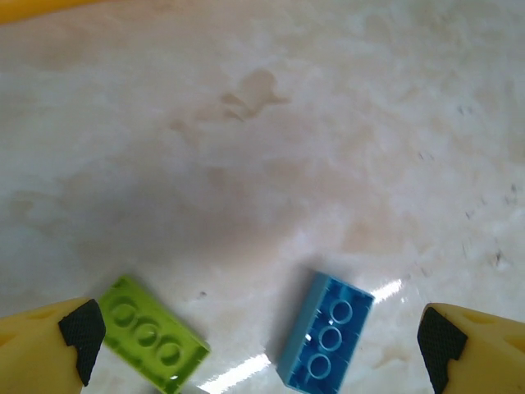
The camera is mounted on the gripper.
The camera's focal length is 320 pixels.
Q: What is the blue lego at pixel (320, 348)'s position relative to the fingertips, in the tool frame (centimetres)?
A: Right: 4 centimeters / down: 9 centimeters / forward: 6 centimeters.
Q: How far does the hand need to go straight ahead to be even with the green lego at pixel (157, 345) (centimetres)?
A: Around 5 centimeters.
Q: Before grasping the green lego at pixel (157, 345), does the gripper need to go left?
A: Yes.
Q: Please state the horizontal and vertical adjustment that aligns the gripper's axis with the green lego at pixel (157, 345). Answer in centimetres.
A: Left: 6 centimeters / down: 8 centimeters.
